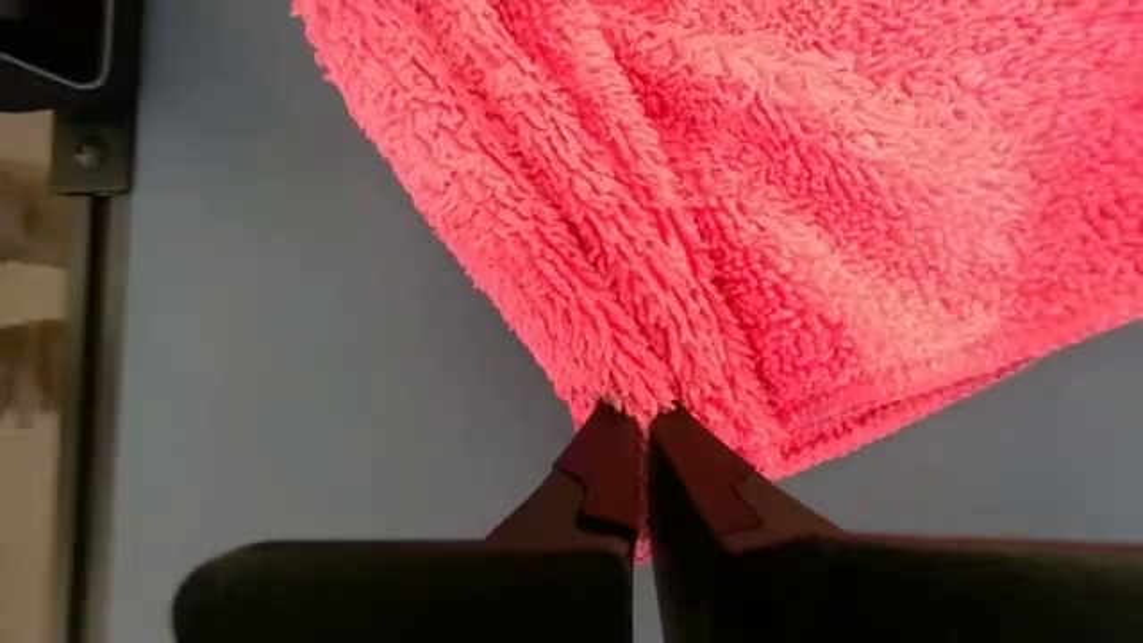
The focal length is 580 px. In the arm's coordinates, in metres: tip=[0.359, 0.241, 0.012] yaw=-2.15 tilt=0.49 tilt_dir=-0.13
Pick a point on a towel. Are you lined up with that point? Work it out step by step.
Towel: at (779, 204)
Spot straight below the gripper: (633, 419)
Error right in the image ≈ 0.028 m
Error up in the image ≈ 0.042 m
Image right, in the arm's axes = (cos(yaw), sin(yaw)) = (cos(-2.15), sin(-2.15)) = (-0.547, -0.837)
Image up, in the arm's axes = (-sin(yaw), cos(yaw)) = (0.837, -0.547)
Move = error right × image right + error up × image up = 0.028 × (-0.547, -0.837) + 0.042 × (0.837, -0.547) = (0.020, -0.046) m
Target = tip + move = (0.359, 0.241) + (0.020, -0.046) = (0.379, 0.195) m
Distance to move = √(0.020² + (-0.046)²) = 0.050 m
Lined up (within 0.02 m)? 0.050 ≥ 0.02, so no
